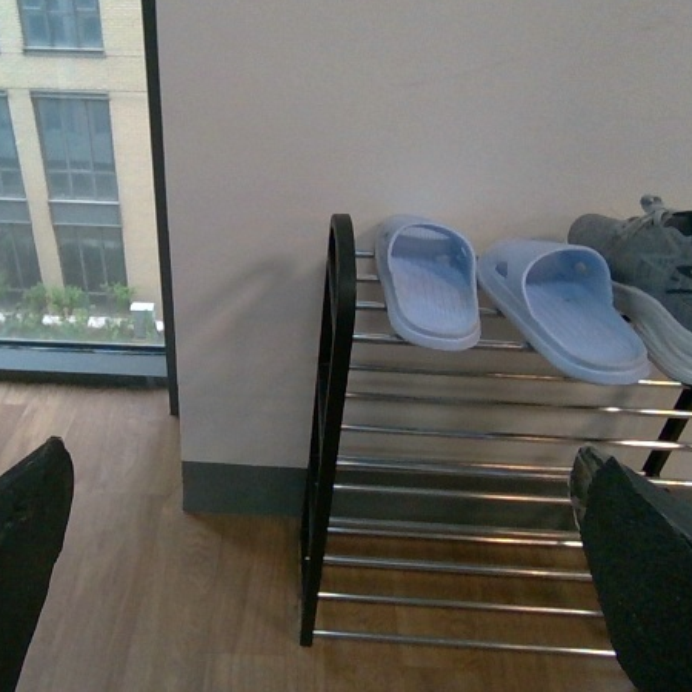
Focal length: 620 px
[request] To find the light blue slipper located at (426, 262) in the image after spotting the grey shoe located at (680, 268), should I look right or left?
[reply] left
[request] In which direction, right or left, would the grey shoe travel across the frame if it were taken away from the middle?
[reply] right
